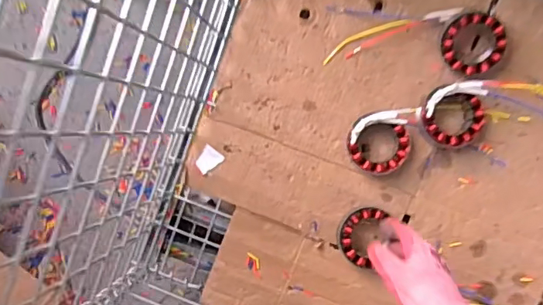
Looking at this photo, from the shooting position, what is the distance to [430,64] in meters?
0.716

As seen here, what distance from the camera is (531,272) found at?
70.9 cm

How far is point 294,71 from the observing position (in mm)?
744

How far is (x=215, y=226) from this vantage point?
769 mm

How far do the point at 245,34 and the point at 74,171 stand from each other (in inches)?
14.90

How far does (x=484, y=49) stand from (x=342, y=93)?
0.667ft

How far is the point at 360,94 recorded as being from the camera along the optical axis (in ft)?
2.397

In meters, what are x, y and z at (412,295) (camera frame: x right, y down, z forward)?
(0.127, 0.129, 0.458)

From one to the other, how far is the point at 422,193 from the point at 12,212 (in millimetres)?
710

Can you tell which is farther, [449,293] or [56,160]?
[56,160]

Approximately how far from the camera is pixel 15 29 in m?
0.889

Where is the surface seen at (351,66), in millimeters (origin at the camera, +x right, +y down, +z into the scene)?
(115, -124, 725)

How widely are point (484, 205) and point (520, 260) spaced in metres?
0.091

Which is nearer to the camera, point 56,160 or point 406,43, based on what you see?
point 406,43

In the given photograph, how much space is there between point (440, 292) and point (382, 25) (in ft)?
1.338

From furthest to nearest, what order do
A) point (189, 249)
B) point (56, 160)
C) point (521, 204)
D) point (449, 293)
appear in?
point (56, 160) → point (189, 249) → point (521, 204) → point (449, 293)

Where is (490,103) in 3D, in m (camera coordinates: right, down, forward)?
(0.307, -0.069, 0.707)

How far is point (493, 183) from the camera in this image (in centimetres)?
71.0

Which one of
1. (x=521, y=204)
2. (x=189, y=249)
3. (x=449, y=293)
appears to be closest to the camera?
(x=449, y=293)

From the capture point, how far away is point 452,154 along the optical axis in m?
0.721

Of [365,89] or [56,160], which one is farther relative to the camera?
[56,160]

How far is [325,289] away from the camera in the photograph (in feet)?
2.445

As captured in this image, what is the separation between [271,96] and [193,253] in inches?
10.77
